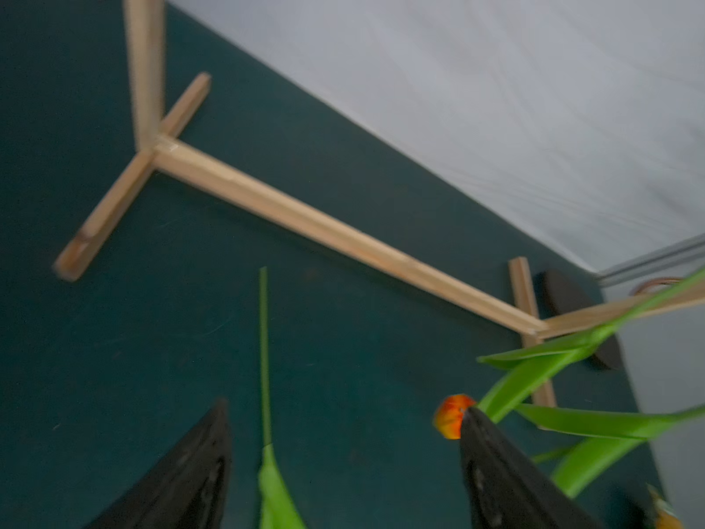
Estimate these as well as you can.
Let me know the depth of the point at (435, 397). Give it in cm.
That's 37.3 cm.
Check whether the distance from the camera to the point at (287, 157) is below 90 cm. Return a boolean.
True
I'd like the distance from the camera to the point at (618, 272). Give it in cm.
The depth is 72.8 cm.
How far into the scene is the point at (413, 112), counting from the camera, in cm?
Its depth is about 50.9 cm.
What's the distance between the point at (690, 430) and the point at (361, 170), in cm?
Roughly 74.9 cm in a straight line.
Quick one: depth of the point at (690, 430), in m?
Approximately 0.563 m.
